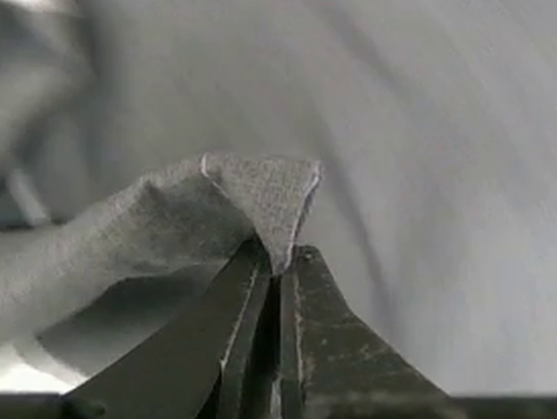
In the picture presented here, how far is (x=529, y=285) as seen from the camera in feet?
0.553

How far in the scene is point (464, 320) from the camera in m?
0.174

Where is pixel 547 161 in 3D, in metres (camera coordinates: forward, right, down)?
(0.166, 0.057, -0.010)

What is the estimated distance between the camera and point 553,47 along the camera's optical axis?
0.165 metres

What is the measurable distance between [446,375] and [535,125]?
5.8 centimetres

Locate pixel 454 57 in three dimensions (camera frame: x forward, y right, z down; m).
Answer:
(0.173, 0.039, -0.034)

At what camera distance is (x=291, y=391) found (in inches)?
3.20

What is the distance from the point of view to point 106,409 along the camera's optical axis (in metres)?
0.075

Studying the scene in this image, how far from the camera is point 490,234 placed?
171 mm

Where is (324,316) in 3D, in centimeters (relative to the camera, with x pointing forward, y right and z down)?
(10.5, 0.6, 1.4)

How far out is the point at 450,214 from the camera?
17.5 centimetres

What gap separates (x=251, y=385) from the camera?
0.102m

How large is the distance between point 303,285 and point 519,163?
72 mm

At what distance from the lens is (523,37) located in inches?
6.60

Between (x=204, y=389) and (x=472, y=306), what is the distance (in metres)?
0.104

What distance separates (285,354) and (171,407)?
2.2 cm
